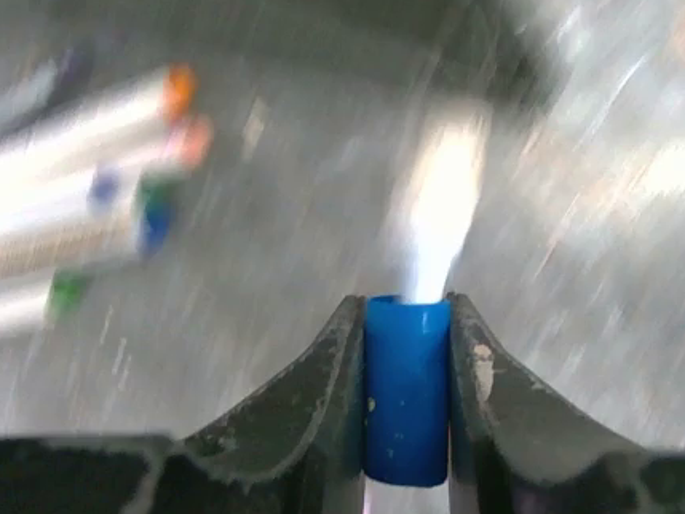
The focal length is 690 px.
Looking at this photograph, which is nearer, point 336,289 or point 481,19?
point 481,19

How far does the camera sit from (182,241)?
0.274 metres

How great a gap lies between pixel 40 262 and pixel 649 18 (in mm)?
242

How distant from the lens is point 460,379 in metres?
0.101

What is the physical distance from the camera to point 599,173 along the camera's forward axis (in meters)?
0.249

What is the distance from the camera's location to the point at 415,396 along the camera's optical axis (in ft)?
0.402

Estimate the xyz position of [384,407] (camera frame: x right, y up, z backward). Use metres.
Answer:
(0.008, -0.027, -0.124)

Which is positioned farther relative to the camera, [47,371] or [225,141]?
[47,371]

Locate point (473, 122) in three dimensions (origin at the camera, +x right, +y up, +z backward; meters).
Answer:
(0.049, 0.050, -0.249)

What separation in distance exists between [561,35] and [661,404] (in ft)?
0.499

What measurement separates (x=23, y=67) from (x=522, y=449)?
0.827ft

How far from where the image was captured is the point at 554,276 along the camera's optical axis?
26.1cm

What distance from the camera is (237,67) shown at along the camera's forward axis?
25.4 cm

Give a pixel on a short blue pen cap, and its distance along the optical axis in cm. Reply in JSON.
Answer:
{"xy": [406, 390], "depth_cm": 12.3}

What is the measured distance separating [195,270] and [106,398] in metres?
0.068

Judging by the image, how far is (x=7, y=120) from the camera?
267 mm

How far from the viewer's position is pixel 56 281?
279mm

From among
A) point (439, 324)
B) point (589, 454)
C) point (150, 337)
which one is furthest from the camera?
point (150, 337)
